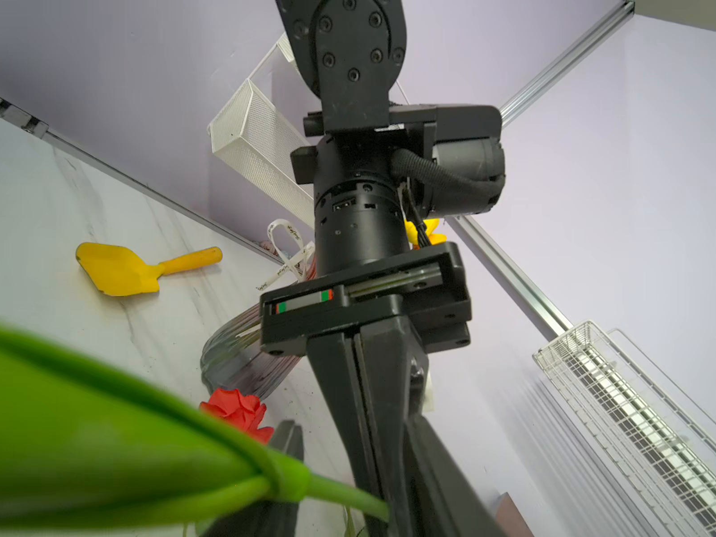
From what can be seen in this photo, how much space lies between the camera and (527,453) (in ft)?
1.659

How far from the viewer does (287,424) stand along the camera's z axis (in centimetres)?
8.8

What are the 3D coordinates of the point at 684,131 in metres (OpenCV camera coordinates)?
(0.588, -0.230, 0.548)

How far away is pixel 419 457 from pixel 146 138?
63.3cm

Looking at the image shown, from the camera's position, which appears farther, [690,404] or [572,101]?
[572,101]

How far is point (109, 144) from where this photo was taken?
496 mm

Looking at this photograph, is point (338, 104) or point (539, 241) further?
point (539, 241)

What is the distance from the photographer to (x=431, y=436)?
84mm

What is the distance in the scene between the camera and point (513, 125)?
749mm

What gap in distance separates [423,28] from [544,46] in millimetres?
325

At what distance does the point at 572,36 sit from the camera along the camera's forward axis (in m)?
0.689

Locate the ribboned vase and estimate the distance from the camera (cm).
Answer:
[233,358], 34.1 cm

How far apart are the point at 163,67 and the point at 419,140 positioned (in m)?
0.495

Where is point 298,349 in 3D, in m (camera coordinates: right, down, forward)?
(-0.029, 0.036, 0.145)

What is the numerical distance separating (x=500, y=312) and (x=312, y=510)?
46.1 centimetres

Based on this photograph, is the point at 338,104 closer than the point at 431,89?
Yes

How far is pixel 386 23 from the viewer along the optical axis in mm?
142
